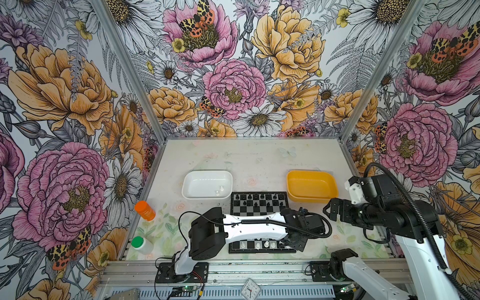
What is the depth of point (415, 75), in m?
0.762
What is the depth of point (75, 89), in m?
0.636
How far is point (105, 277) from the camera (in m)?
0.746
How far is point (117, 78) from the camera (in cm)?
85.0
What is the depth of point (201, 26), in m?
0.813
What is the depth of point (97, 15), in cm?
73.6
